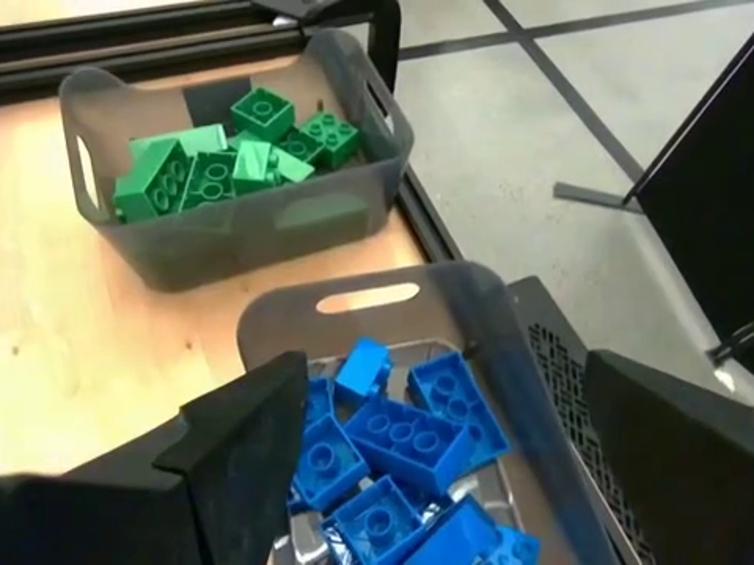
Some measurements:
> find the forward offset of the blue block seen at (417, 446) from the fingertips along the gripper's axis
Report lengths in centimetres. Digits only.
11.5
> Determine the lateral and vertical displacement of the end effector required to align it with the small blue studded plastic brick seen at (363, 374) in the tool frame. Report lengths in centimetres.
left: 3.4, then down: 9.1
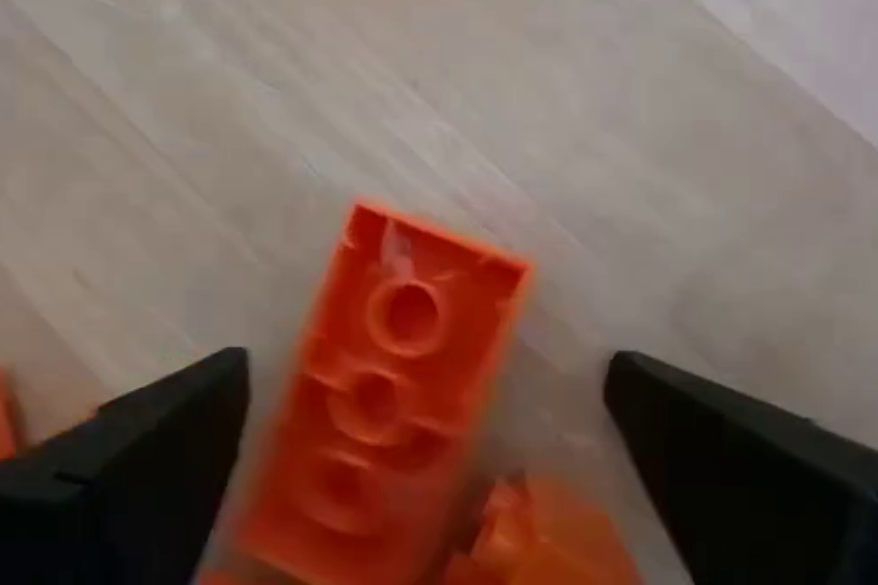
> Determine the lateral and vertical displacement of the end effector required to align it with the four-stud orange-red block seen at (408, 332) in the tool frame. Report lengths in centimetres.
left: 0.7, then up: 1.1
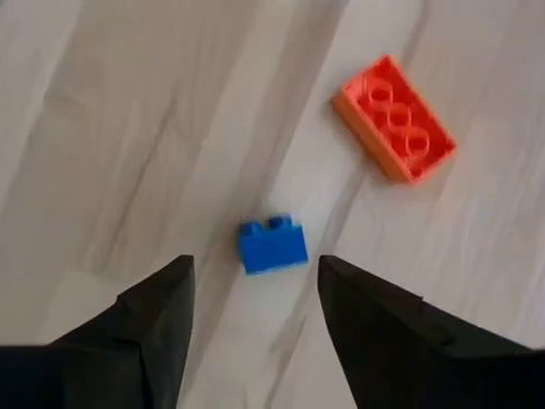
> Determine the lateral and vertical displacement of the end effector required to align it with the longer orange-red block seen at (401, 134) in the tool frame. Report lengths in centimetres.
right: 8.2, then up: 2.3
